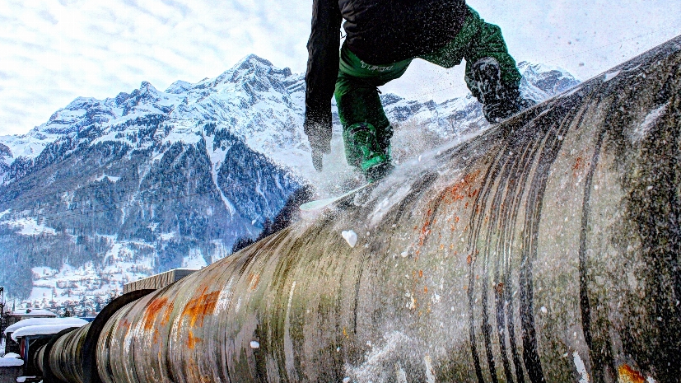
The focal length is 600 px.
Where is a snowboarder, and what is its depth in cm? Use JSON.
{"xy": [393, 33], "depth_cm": 277.8}
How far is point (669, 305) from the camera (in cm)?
104.2
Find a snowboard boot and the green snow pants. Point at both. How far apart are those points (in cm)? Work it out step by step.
Snowboard boot: pixel (493, 91), depth ≈ 272.4 cm
Green snow pants: pixel (373, 77), depth ≈ 328.3 cm
Difference across the image ≈ 54.1 cm
Depth difference = 328.3 - 272.4 = 55.9 cm
Total distance = sqrt(difference across the image^2 + depth difference^2) = sqrt(54.1^2 + 55.9^2) = 77.8 cm
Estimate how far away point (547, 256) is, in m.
1.175
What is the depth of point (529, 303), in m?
1.179
